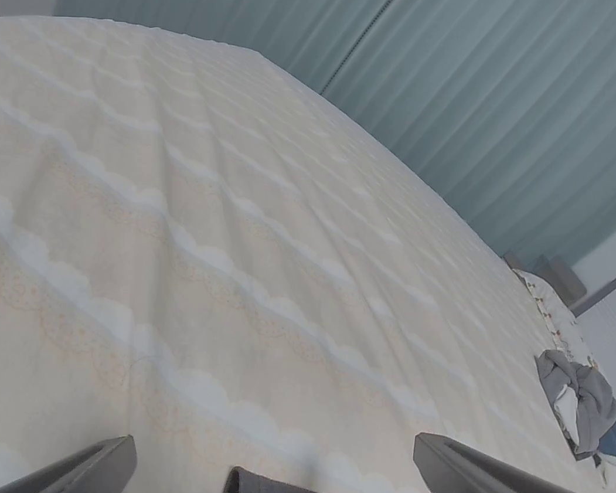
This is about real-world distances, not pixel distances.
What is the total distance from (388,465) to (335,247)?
0.189 meters

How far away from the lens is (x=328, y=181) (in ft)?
1.353

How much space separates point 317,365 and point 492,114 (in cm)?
156.3

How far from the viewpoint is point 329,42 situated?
1.252m

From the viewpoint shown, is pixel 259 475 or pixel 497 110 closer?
pixel 259 475

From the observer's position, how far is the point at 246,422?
12.2cm

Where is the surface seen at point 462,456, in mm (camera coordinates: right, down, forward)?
(44, 55, 66)

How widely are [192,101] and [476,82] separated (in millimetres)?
1386

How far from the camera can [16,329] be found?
0.275 ft

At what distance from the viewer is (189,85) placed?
0.377m

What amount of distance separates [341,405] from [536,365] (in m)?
0.636

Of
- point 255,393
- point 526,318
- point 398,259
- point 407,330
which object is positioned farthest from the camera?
point 526,318

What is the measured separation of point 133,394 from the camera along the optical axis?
0.099 metres

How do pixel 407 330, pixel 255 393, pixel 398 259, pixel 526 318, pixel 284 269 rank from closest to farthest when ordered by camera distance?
pixel 255 393 → pixel 284 269 → pixel 407 330 → pixel 398 259 → pixel 526 318

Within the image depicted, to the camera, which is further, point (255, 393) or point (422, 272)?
point (422, 272)

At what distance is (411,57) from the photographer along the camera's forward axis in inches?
48.62

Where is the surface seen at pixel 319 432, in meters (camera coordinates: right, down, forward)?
(0.008, 0.097, 0.141)

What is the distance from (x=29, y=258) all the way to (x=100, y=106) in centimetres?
18.3

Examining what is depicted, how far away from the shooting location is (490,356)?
38.1 centimetres

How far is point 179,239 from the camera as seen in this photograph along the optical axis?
174mm

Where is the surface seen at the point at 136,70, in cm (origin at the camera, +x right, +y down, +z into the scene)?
(-20.4, -22.8, 32.2)

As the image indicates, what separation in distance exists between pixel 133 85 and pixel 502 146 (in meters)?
1.569

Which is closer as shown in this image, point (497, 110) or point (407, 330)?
point (407, 330)
